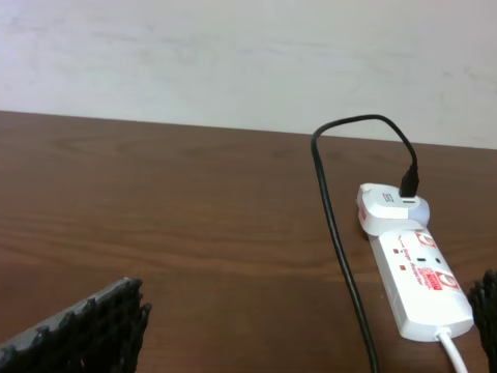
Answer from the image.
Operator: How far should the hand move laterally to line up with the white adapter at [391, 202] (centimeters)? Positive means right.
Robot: +9.6
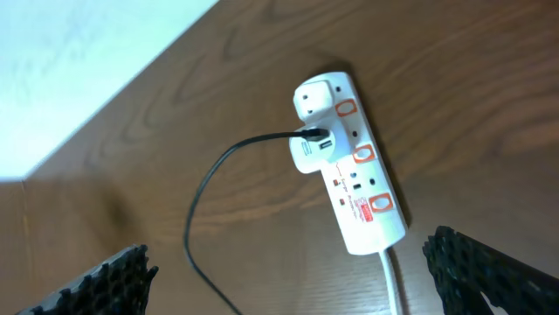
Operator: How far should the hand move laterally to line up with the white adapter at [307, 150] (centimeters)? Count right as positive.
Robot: +3.1
